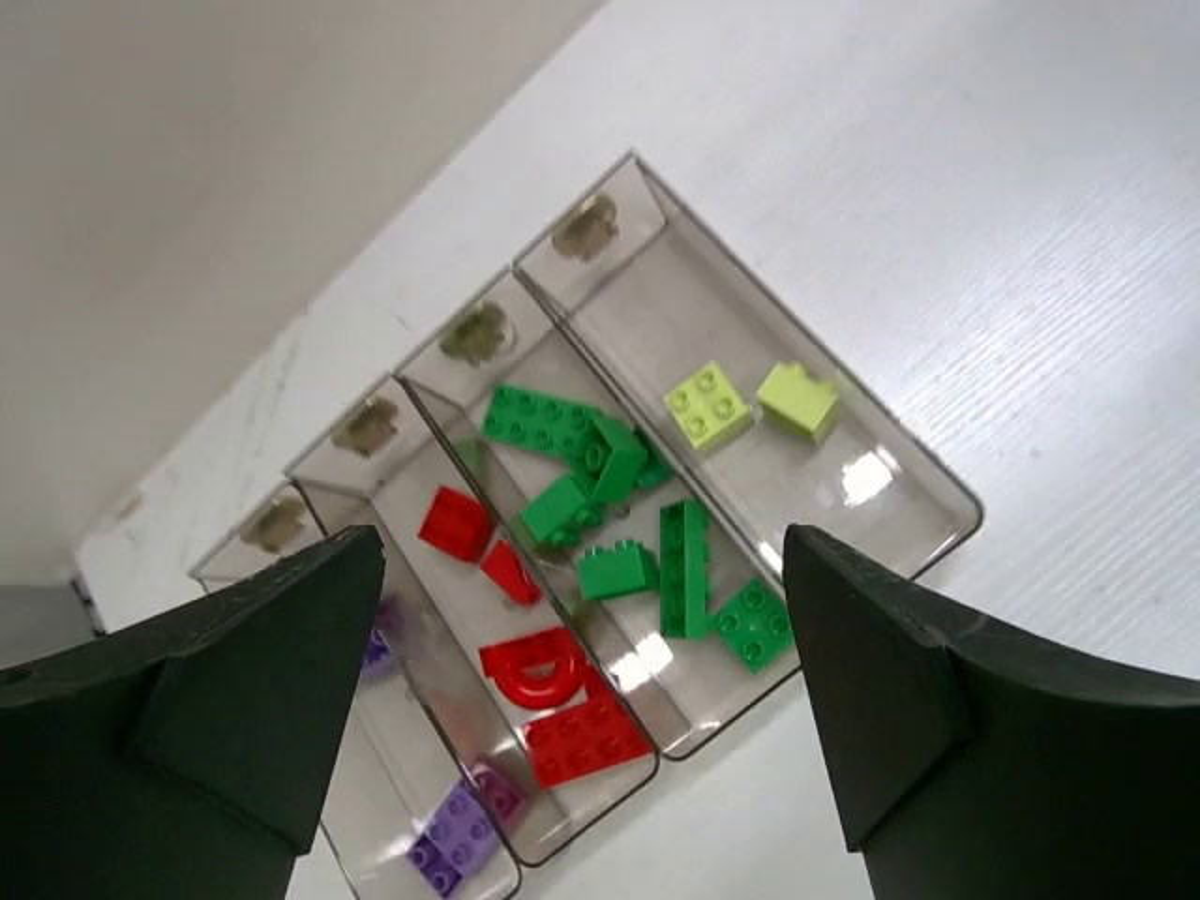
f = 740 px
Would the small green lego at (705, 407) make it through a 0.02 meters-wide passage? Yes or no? no
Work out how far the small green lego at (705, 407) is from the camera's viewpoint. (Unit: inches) About 14.0 inches.
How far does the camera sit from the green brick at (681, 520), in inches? Approximately 13.7 inches.
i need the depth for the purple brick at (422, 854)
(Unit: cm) Maybe 36.0 centimeters.
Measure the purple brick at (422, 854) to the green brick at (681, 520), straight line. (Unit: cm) I'd say 20.9 centimeters.
